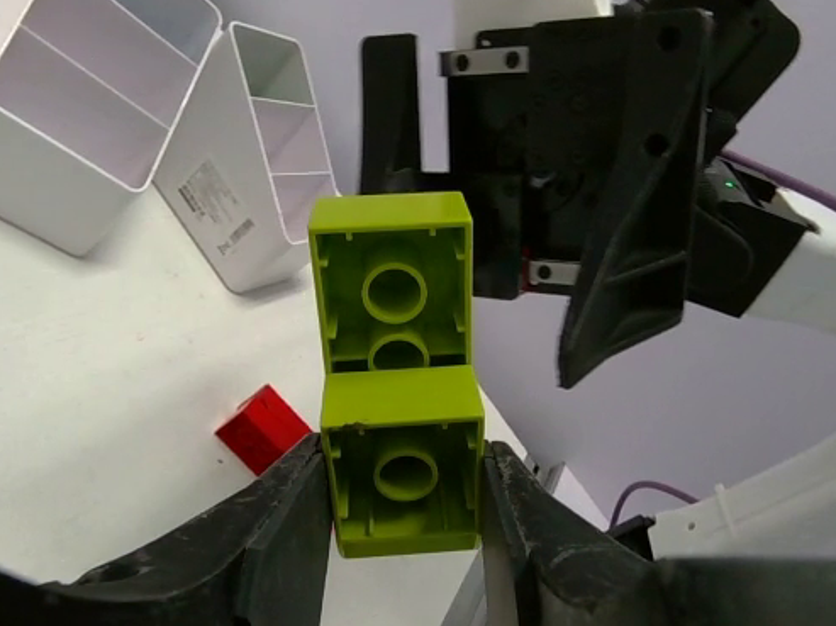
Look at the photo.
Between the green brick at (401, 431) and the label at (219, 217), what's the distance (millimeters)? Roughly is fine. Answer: 429
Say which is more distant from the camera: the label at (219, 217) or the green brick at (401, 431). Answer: label
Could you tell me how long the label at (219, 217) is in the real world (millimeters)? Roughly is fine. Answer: 64
